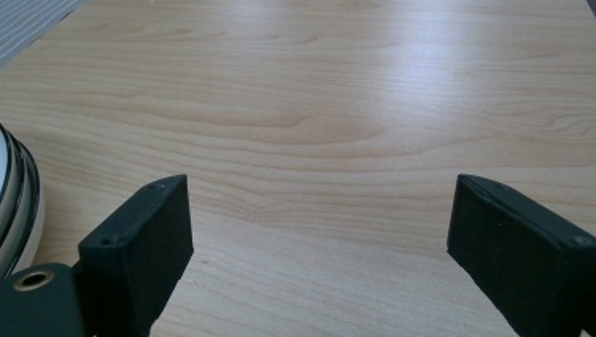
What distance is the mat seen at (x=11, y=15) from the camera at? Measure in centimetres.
approximately 36.6 centimetres
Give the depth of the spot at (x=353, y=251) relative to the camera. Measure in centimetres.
approximately 16.6 centimetres
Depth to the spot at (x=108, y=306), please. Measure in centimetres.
approximately 6.4 centimetres
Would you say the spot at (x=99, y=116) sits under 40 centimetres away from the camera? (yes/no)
yes
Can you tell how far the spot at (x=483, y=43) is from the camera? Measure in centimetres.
approximately 26.4 centimetres
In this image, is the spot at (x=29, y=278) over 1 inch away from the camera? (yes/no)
yes
